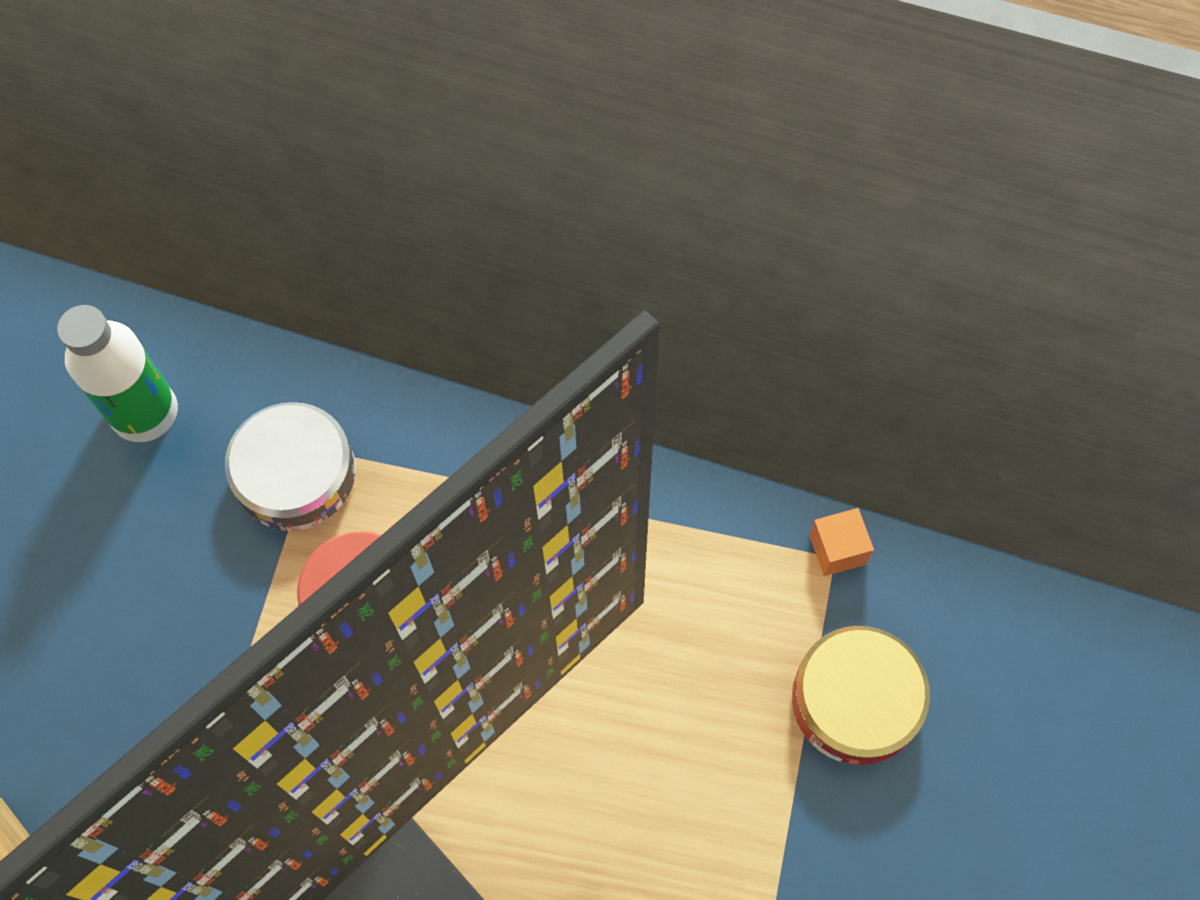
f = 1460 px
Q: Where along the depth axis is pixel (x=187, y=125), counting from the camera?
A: ~137.3cm
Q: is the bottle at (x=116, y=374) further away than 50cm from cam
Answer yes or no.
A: yes
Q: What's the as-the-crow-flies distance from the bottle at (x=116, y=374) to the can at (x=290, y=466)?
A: ~12.7cm
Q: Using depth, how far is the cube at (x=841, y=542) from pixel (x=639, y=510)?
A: ~29.9cm
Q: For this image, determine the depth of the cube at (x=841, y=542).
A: ~97.3cm
